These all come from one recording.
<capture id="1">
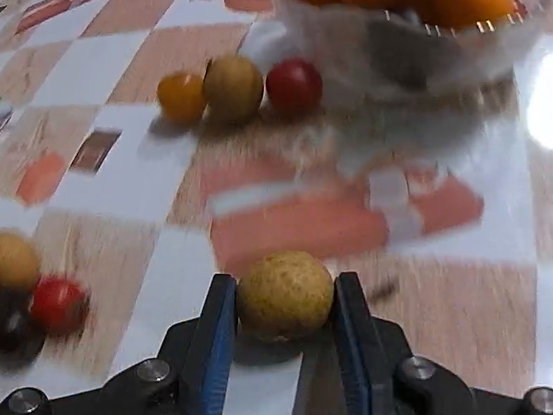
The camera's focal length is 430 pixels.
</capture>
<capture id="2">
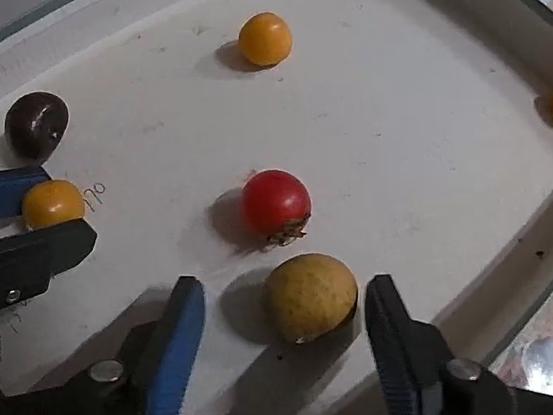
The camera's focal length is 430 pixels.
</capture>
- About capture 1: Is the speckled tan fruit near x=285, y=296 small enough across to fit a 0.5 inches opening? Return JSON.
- {"estimate": false}
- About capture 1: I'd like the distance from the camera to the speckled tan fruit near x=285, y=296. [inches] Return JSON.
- {"estimate_in": 4.2}
